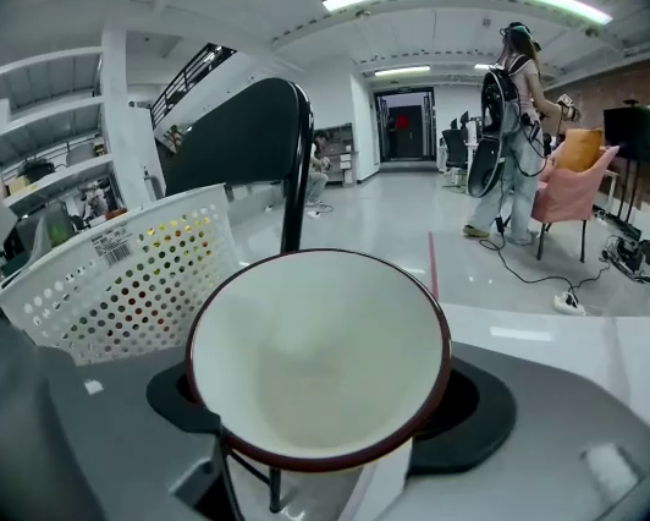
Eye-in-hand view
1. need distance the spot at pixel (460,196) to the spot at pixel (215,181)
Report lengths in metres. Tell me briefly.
Approximately 2.96 meters.
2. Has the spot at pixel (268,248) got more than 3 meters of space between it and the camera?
No
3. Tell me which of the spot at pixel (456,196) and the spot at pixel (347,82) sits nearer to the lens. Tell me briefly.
That's the spot at pixel (456,196).
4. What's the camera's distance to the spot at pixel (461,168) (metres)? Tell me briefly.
It's about 2.28 meters away.
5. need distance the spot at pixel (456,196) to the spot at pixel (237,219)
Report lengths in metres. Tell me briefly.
It comes to 3.10 meters.
